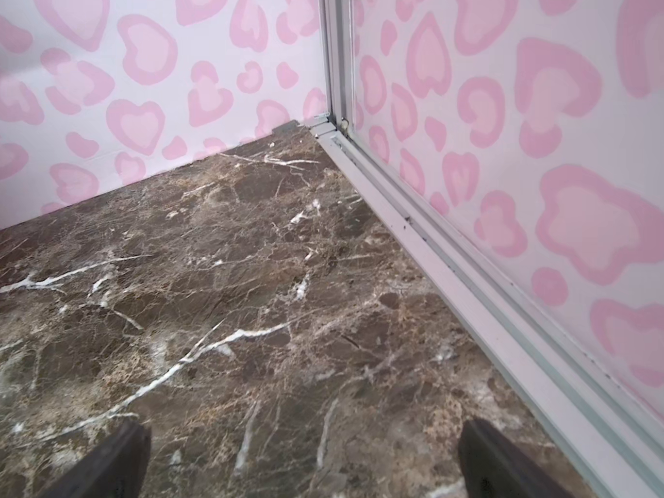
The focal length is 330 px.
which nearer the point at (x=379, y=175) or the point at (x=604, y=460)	the point at (x=604, y=460)
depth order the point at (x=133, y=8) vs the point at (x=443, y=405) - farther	the point at (x=133, y=8)
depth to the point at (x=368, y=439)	22 centimetres
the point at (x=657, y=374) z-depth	25 centimetres
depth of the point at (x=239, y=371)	25 centimetres
